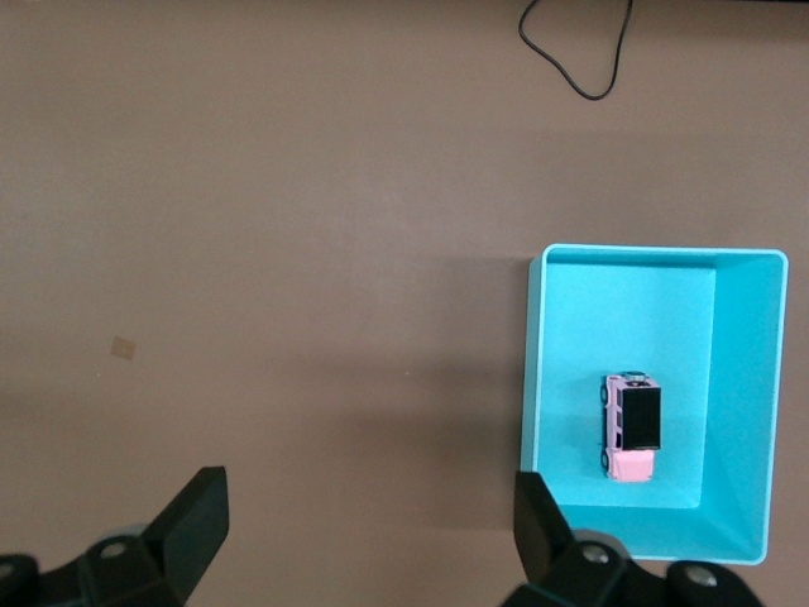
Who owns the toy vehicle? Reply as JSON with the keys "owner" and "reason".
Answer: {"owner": null, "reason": "The photo doesn't show who owns the toy vehicle, so I can't tell."}
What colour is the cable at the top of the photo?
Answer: The cable is black.
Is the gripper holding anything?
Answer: No, the gripper's jaws are open and nothing is held between them.
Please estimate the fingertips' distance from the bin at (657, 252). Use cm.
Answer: 42 cm
